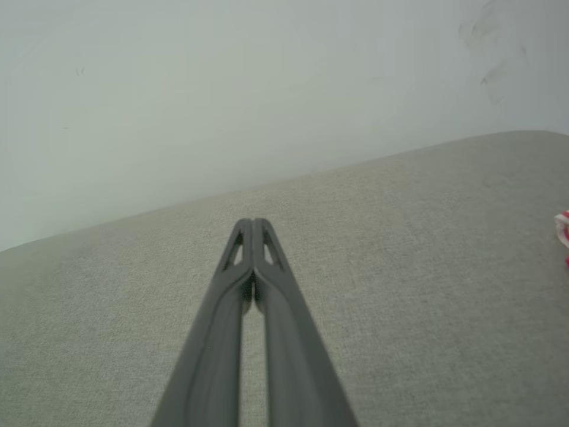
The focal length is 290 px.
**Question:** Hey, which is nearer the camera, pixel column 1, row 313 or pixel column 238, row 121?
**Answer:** pixel column 1, row 313

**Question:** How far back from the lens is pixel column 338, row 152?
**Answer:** about 62.8 centimeters

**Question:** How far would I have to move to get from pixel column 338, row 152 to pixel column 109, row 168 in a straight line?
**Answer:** about 52.5 centimeters

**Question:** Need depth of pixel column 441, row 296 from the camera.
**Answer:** about 22.6 centimeters

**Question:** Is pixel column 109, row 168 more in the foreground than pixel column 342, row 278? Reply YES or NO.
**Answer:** NO

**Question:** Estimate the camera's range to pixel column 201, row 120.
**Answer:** about 58.3 centimeters

